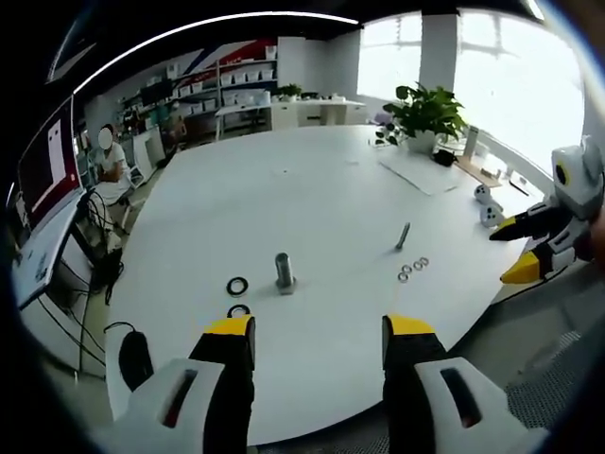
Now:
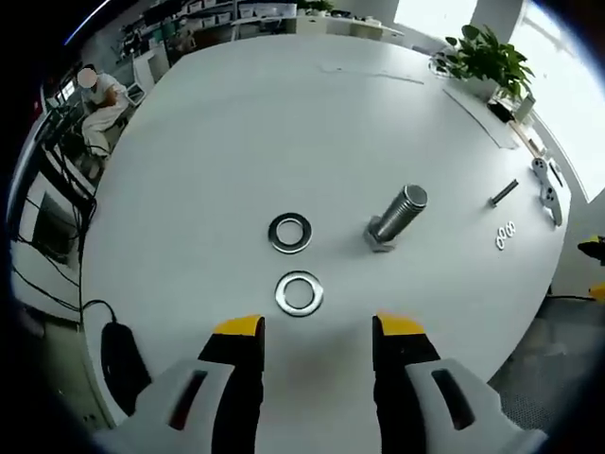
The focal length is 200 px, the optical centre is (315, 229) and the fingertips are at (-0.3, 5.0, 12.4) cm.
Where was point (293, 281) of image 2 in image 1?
[237, 310]
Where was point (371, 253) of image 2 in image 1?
[280, 295]
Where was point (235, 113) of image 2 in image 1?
[212, 217]
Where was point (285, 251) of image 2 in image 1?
[234, 296]
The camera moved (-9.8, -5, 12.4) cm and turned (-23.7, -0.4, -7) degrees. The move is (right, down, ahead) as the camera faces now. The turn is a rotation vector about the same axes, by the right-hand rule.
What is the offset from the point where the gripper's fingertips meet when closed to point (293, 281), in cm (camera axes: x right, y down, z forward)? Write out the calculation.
Match in image 1: (237, 310)
Lens distortion: too large to triangulate
Estimated depth ≈ 15.0 cm
Right of the camera = (x − centre x) × depth ÷ focal length = (293 − 315) × 15.0 ÷ 200 = -1.6 cm
Down from the camera = (y − centre y) × depth ÷ focal length = (281 − 229) × 15.0 ÷ 200 = 3.9 cm
From the fingertips = (right, down, depth) − fingertips = (-1.6, 3.9, 15.0) − (-0.3, 5.0, 12.4) = (-1.3, -1.1, 2.6) cm
If I closed now, would that point be between the fingertips? no
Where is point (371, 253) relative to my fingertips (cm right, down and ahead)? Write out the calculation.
Match in image 1: (280, 295)
Lens distortion: small
With the camera's turn undone = (280, 295) rotated by (23.7, 0.4, 7) degrees = (280, 206)
Shift in x = 280 − 371 = -91 px
Pixels from centre = 280 − 315 = -35 px
Depth = (focal length × move right − pixels from centre × move ahead) ÷ shift = (200 × (-9.8) − (-35) × 12.4) ÷ (-91) = (-1960 − (-434)) ÷ (-91) = -1526 ÷ (-91) = 16.8 cm
Right of the camera ≈ 4.9 cm
Down from the camera ≈ 2.0 cm
From the fingertips = (right, down, depth) − fingertips = (4.9, 2.0, 16.8) − (-0.3, 5.0, 12.4) = (5.2, -3.0, 4.4) cm
If I closed now, would that point be between the fingertips? no
